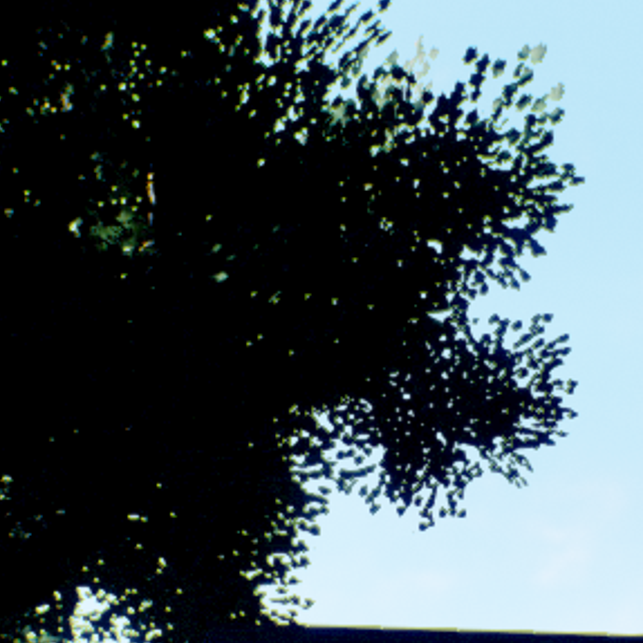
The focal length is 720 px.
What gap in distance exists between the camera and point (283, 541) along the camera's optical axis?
1955 centimetres

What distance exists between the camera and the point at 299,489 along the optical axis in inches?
751

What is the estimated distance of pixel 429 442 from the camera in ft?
53.6

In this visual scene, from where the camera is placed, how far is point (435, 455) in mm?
16077

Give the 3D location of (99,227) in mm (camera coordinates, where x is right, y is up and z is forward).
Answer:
(-5377, 2183, 19348)

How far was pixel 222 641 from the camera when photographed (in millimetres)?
9401

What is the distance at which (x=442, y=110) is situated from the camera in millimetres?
14732

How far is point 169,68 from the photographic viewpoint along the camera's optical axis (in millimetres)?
17969

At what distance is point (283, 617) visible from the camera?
62.3ft

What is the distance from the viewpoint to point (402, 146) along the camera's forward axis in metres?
15.9
